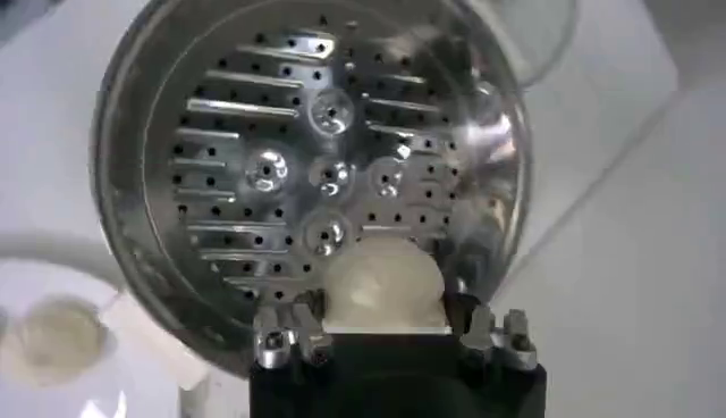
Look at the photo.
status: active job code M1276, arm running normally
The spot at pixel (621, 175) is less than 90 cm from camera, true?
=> Yes.
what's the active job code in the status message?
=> it's M1276
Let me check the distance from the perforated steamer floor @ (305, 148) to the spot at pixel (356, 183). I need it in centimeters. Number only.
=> 5.1
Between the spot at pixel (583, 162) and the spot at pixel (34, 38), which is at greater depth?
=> spot at pixel (583, 162)
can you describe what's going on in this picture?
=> a gripper is holding a pale, rounded bun-like item over a round metal steamer with a perforated bottom. at the lower left there's a white plate with another pale round item on it. everything sits on a light, whitish surface.
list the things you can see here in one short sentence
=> there's a metal steamer, a white plate, pale round bun-like items and a black gripper with metal parts.
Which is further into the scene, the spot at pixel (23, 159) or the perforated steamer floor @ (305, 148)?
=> spot at pixel (23, 159)
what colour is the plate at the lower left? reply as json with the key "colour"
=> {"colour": "white"}
